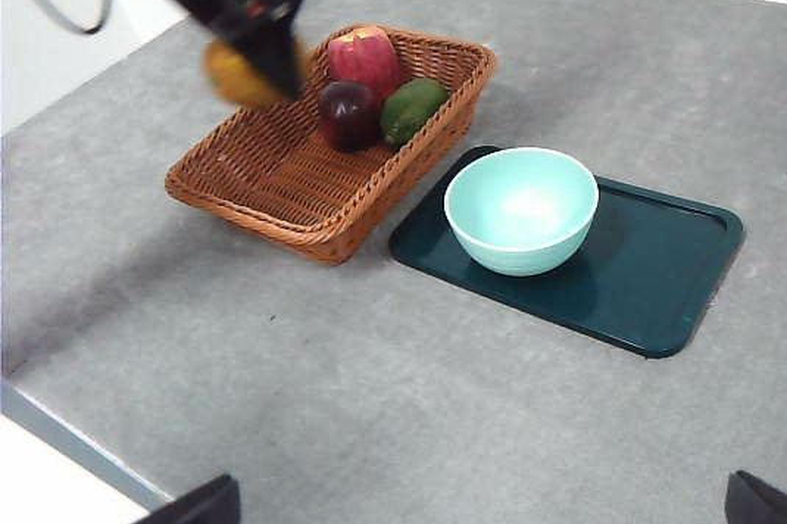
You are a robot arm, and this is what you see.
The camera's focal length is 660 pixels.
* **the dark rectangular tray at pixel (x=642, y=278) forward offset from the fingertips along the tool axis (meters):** 0.402
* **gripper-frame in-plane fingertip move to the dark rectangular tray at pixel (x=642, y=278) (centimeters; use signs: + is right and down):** 12.6, 7.7
